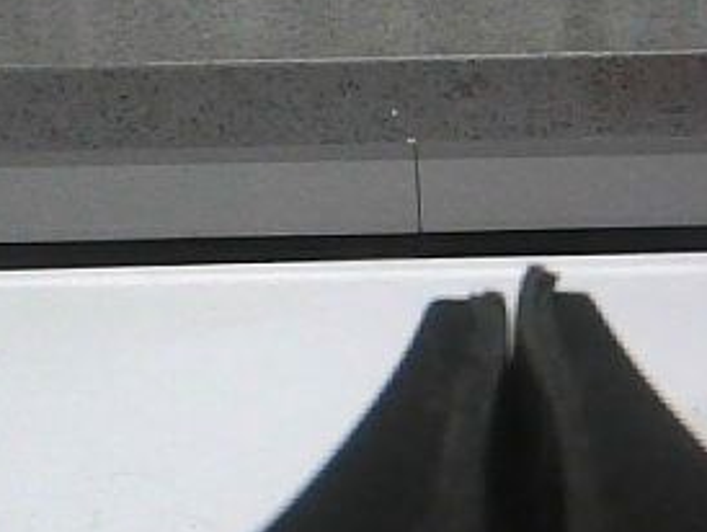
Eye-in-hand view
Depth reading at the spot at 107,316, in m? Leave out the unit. 0.566
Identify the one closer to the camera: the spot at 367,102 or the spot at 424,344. spot at 424,344
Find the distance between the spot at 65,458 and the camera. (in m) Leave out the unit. 0.479
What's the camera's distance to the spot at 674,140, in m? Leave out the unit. 0.551
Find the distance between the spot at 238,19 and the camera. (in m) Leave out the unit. 0.613
